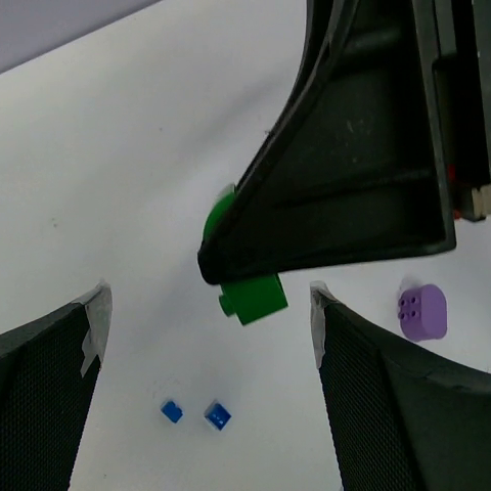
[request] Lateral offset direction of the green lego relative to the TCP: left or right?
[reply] My answer: right.
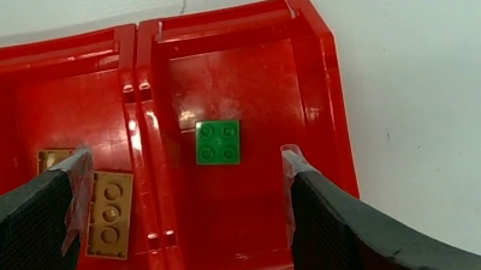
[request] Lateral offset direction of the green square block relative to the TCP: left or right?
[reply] My answer: right.
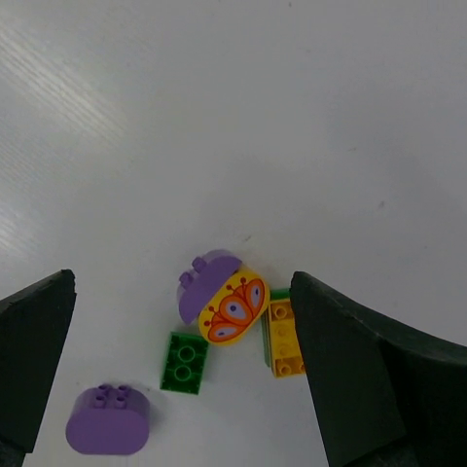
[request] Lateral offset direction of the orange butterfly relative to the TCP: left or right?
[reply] My answer: right.
